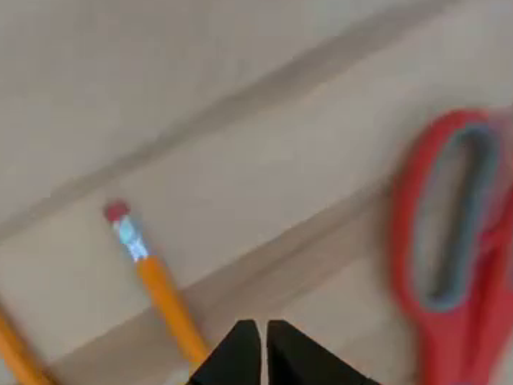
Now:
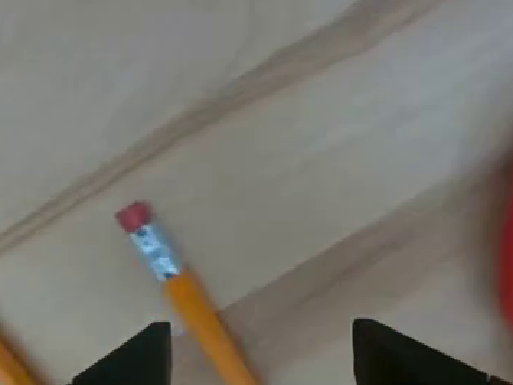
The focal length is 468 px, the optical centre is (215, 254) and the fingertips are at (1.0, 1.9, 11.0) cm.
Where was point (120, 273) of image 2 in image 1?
[99, 258]
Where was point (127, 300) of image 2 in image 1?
[106, 280]
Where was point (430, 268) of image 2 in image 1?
[342, 262]
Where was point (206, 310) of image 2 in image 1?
[170, 289]
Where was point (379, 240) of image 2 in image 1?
[306, 237]
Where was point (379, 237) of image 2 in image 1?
[306, 234]
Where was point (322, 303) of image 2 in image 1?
[261, 286]
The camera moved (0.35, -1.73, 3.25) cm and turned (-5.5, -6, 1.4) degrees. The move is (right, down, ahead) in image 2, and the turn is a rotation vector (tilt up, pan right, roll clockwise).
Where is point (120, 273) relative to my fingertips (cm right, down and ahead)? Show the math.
In image 1: (99, 258)
Lens distortion: small
With the camera's turn undone = (99, 258) rotated by (5.5, 6, -1.4) degrees = (149, 216)
Disparity in y = 216 - 273 = -57 px
Pixels from centre = 216 - 254 = -38 px
Depth = (focal length * move down - pixels from centre * move ahead) / disparity = (468 * (-1.73) - (-38) * 3.25) / (-57) = (-809.64 - (-123.5)) / (-57) = -686.14 / (-57) = 12.0 cm
Right of the camera = (x - centre x) * depth / focal length = (120 - 215) * 12.0 / 468 = -2.4 cm
Down from the camera = (y - centre y) * depth / focal length = (273 - 254) * 12.0 / 468 = 0.5 cm
Offset = (right, down, depth) - fingertips = (-2.4, 0.5, 12.0) - (1.0, 1.9, 11.0) = (-3.4, -1.4, 1.0) cm
Would the fingertips close on that exact spot? maybe
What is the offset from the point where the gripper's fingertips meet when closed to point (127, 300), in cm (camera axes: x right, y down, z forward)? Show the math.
In image 1: (106, 280)
Lens distortion: small
With the camera's turn undone = (106, 280) rotated by (5.5, 6, -1.4) degrees = (157, 237)
Disparity in y = 237 - 300 = -63 px
Pixels from centre = 237 - 254 = -17 px
Depth = (focal length * move down - pixels from centre * move ahead) / disparity = (468 * (-1.73) - (-17) * 3.25) / (-63) = (-809.64 - (-55.25)) / (-63) = -754.39 / (-63) = 12.0 cm
Right of the camera = (x - centre x) * depth / focal length = (127 - 215) * 12.0 / 468 = -2.3 cm
Down from the camera = (y - centre y) * depth / focal length = (300 - 254) * 12.0 / 468 = 1.2 cm
Offset = (right, down, depth) - fingertips = (-2.3, 1.2, 12.0) - (1.0, 1.9, 11.0) = (-3.3, -0.7, 1.0) cm
Would the fingertips close on that exact spot? maybe
